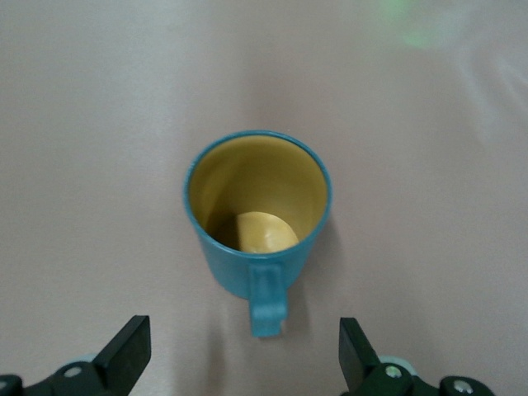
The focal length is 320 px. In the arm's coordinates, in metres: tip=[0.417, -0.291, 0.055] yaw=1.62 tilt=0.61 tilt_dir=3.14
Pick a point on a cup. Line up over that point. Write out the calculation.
Cup: pixel (257, 215)
Going straight down, the gripper lands at: (246, 322)
Offset right in the picture ≈ 0.006 m
Offset up in the picture ≈ 0.093 m
Picture right, in the arm's axes = (cos(yaw), sin(yaw)) = (cos(1.62), sin(1.62)) = (-0.049, 0.999)
Picture up, in the arm's axes = (-sin(yaw), cos(yaw)) = (-0.999, -0.049)
Move = offset right * picture right + offset up * picture up = 0.006 * (-0.049, 0.999) + 0.093 * (-0.999, -0.049) = (-0.093, 0.001) m
Goal = tip + move = (0.417, -0.291) + (-0.093, 0.001) = (0.324, -0.290) m
Distance to move = sqrt((-0.093)^2 + 0.001^2) = 0.093 m
Lined up before the move (within 0.02 m)? 0.093 >= 0.02, so no
